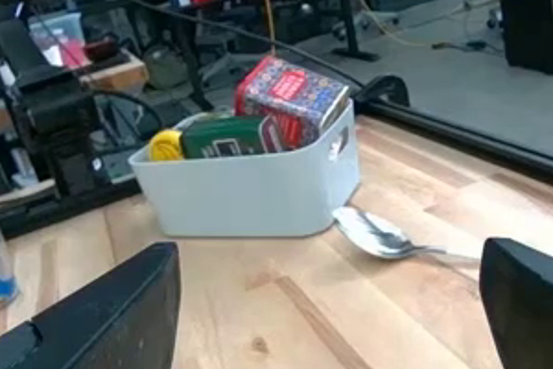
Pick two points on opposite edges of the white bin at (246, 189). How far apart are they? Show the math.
Real size ~ 19.7 cm
Edge pixels: (154, 207), (356, 163)
Apparent size = sqrt((356 - 154)**2 + (207 - 163)**2) = 207 px
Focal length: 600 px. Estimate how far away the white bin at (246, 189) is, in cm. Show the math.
Distance from the camera = focal length * real size / apparent size = 600 * 19.7 / 207 = 57.1 cm
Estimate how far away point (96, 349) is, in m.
0.069
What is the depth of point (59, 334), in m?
0.071
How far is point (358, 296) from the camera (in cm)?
42.8
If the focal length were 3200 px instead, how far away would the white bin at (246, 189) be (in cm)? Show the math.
Distance from the camera = focal length * real size / apparent size = 3200 * 19.7 / 207 = 304.5 cm
